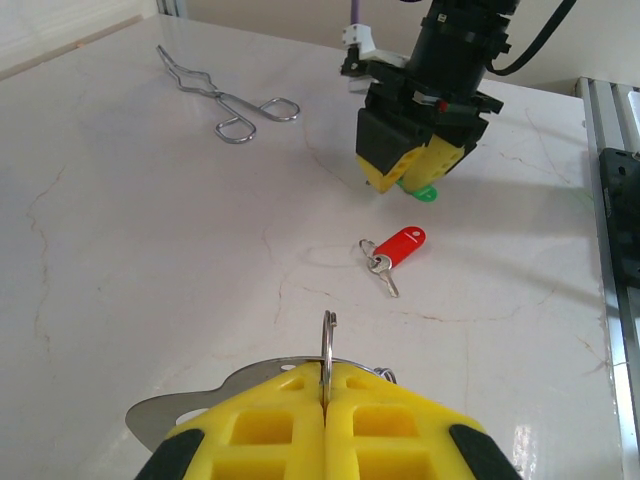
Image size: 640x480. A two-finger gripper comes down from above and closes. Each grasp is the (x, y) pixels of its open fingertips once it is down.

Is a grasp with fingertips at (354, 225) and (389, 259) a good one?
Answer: No

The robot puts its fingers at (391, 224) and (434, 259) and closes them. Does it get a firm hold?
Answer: Yes

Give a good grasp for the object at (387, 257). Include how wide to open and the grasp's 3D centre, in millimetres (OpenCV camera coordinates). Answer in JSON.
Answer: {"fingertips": [[380, 234], [417, 266]], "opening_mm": 43, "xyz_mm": [62, 8, 317]}

